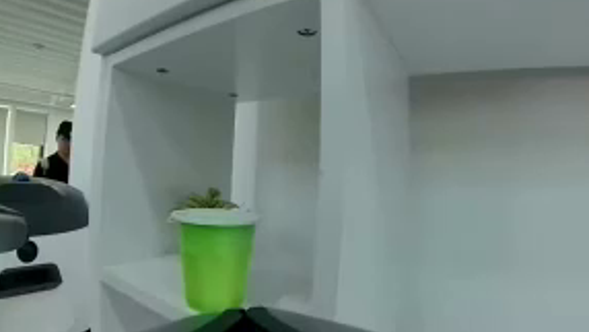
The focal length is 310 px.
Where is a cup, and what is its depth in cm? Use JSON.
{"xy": [213, 260], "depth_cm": 23.1}
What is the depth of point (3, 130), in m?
4.101
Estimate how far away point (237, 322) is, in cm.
9.8
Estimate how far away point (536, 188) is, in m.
0.290
